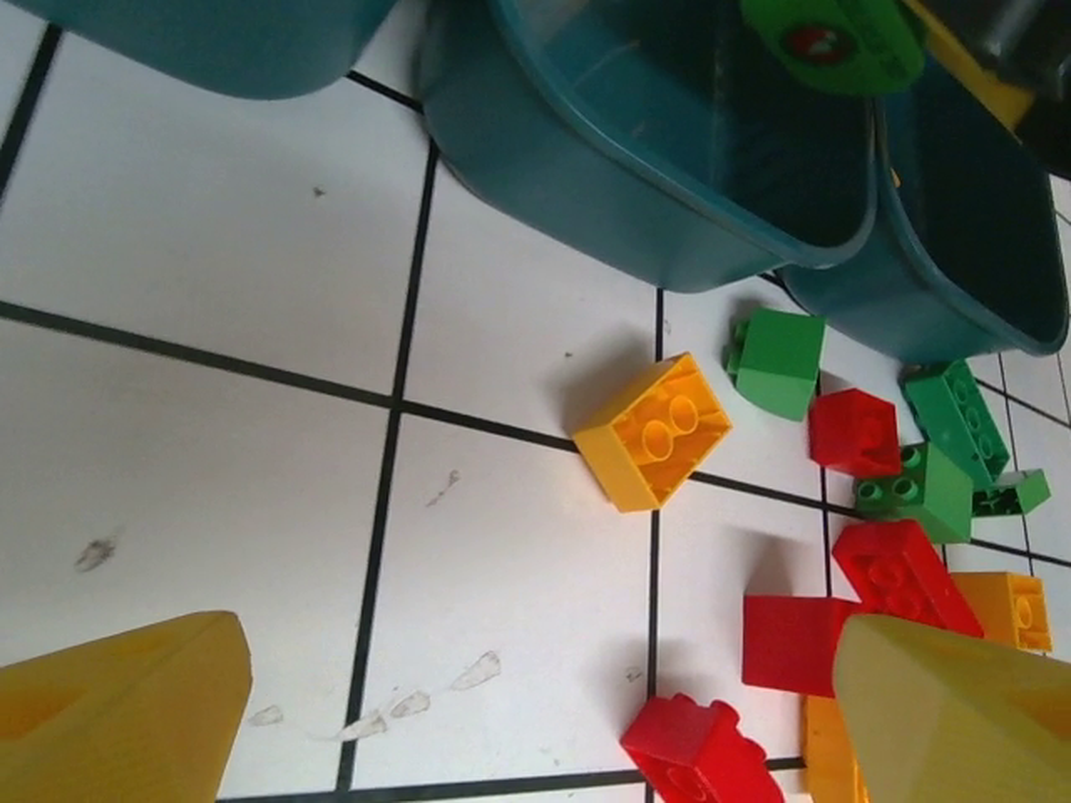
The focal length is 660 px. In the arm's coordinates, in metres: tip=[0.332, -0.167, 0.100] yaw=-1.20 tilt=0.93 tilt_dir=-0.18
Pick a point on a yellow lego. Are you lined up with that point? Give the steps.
Yellow lego: at (656, 430)
Going straight down, the gripper lands at: (331, 626)
Offset right in the picture: about 0.094 m
Offset up in the picture: about 0.060 m
Picture right, in the arm's axes = (cos(yaw), sin(yaw)) = (cos(-1.20), sin(-1.20)) = (0.362, -0.932)
Picture up, in the arm's axes = (-sin(yaw), cos(yaw)) = (0.932, 0.362)
Move = offset right * picture right + offset up * picture up = 0.094 * (0.362, -0.932) + 0.060 * (0.932, 0.362) = (0.090, -0.066) m
Goal = tip + move = (0.332, -0.167) + (0.090, -0.066) = (0.422, -0.233) m
Distance to move = sqrt(0.090^2 + (-0.066)^2) = 0.112 m
Lined up (within 0.02 m)? 0.112 >= 0.02, so no
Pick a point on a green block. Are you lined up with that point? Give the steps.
Green block: at (775, 350)
Going straight down, the gripper lands at: (331, 626)
Offset right in the picture: about 0.159 m
Offset up in the picture: about 0.101 m
Picture right, in the arm's axes = (cos(yaw), sin(yaw)) = (cos(-1.20), sin(-1.20)) = (0.362, -0.932)
Picture up, in the arm's axes = (-sin(yaw), cos(yaw)) = (0.932, 0.362)
Move = offset right * picture right + offset up * picture up = 0.159 * (0.362, -0.932) + 0.101 * (0.932, 0.362) = (0.152, -0.112) m
Goal = tip + move = (0.332, -0.167) + (0.152, -0.112) = (0.484, -0.279) m
Distance to move = sqrt(0.152^2 + (-0.112)^2) = 0.189 m
Lined up (within 0.02 m)? 0.189 >= 0.02, so no
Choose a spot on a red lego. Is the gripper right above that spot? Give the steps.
Red lego: at (686, 745)
Going straight down, the gripper lands at: (331, 626)
Offset right in the picture: about 0.097 m
Offset up in the picture: about -0.033 m
Picture right, in the arm's axes = (cos(yaw), sin(yaw)) = (cos(-1.20), sin(-1.20)) = (0.362, -0.932)
Picture up, in the arm's axes = (-sin(yaw), cos(yaw)) = (0.932, 0.362)
Move = offset right * picture right + offset up * picture up = 0.097 * (0.362, -0.932) + (-0.033) * (0.932, 0.362) = (0.004, -0.102) m
Goal = tip + move = (0.332, -0.167) + (0.004, -0.102) = (0.336, -0.269) m
Distance to move = sqrt(0.004^2 + (-0.102)^2) = 0.102 m
Lined up (within 0.02 m)? 0.102 >= 0.02, so no
